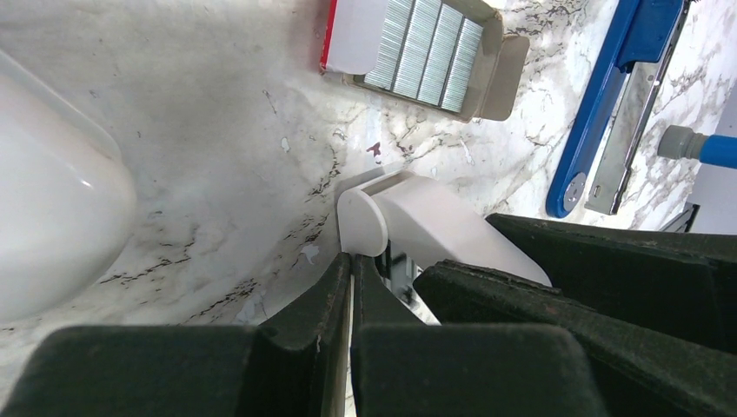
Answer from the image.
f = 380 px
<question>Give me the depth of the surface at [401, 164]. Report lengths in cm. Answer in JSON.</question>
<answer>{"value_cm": 15.8}</answer>
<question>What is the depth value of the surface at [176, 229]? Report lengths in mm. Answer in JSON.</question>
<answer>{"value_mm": 111}</answer>
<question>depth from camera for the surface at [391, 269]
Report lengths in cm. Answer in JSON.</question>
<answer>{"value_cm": 13.8}</answer>
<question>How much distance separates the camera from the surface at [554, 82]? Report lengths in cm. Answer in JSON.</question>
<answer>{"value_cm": 21.0}</answer>
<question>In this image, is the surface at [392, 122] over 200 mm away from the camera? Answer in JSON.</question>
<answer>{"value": false}</answer>
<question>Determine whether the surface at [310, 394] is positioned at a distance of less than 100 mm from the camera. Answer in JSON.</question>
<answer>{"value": true}</answer>
